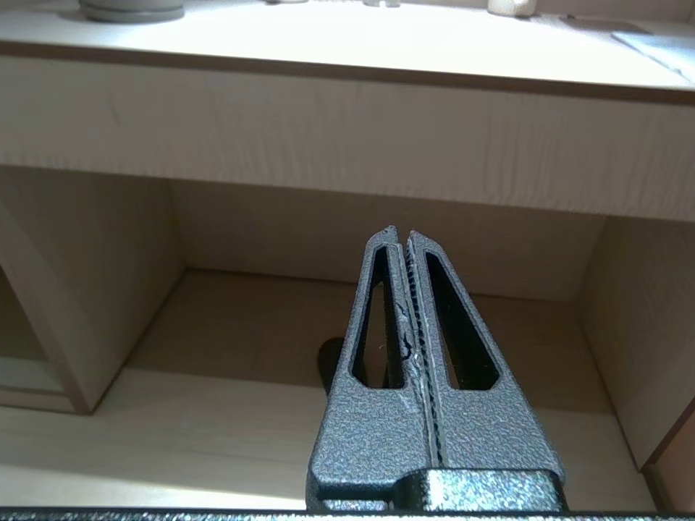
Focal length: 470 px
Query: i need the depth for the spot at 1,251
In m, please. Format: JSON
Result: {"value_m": 0.767}
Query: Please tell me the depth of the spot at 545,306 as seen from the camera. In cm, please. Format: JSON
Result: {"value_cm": 132.0}
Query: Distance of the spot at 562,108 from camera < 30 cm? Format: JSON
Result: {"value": false}
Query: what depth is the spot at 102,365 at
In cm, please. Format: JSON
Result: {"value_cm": 104.5}
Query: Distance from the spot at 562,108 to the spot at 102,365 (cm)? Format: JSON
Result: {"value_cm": 102.7}
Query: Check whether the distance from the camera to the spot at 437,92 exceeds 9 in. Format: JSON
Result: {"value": true}
